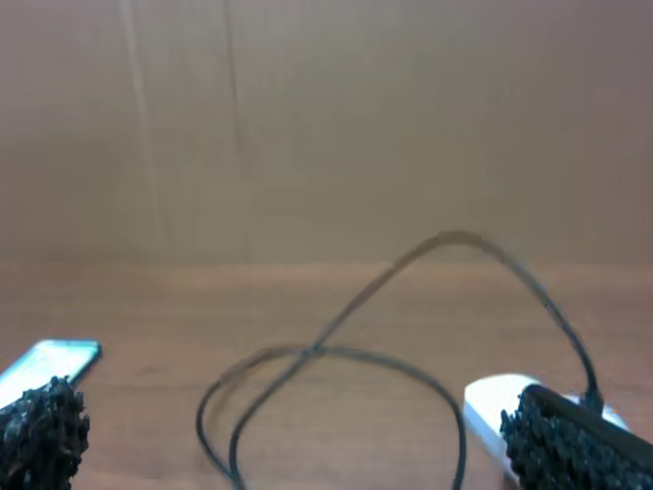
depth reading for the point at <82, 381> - 40.9 centimeters
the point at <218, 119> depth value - 59.0 centimeters
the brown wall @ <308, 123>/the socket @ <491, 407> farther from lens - the brown wall
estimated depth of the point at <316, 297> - 54.6 centimeters
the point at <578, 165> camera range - 57.3 centimeters
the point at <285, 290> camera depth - 56.9 centimeters
